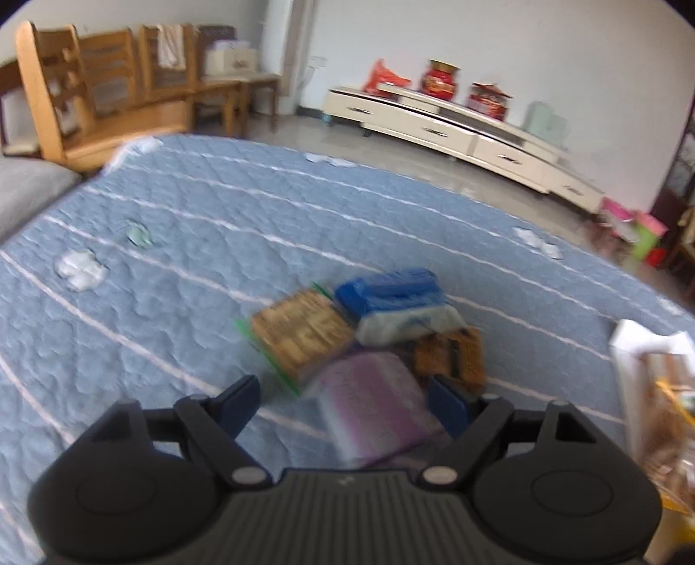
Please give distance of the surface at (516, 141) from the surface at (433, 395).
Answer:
about 240 cm
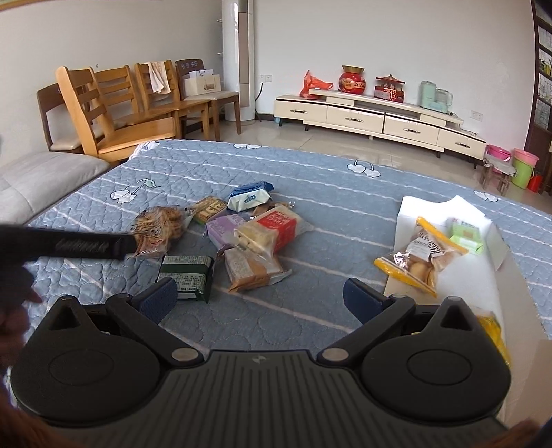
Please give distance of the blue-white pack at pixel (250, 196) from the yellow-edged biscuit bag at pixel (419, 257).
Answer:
about 22 cm
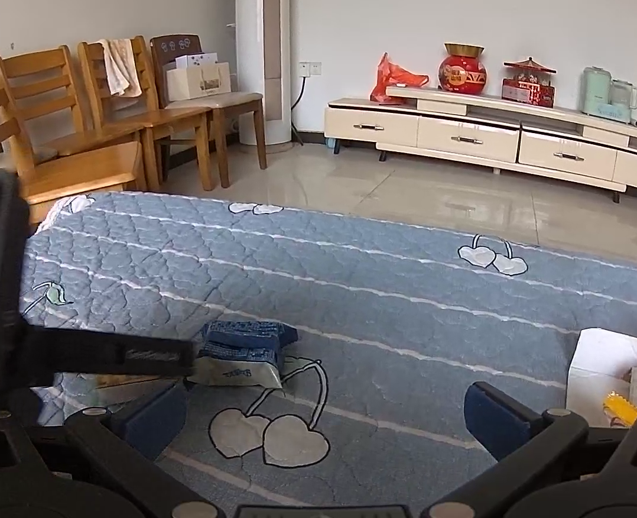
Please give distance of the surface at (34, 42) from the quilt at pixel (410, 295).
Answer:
about 188 cm
